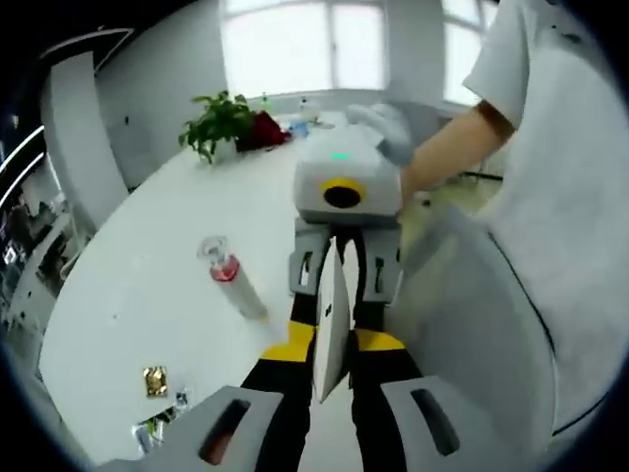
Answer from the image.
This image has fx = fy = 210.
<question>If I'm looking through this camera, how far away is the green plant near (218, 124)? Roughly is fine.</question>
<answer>76 cm</answer>
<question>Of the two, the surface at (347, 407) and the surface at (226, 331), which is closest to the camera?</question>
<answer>the surface at (347, 407)</answer>
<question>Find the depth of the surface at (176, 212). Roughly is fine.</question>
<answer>63 cm</answer>
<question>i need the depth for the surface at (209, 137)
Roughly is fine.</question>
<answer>78 cm</answer>
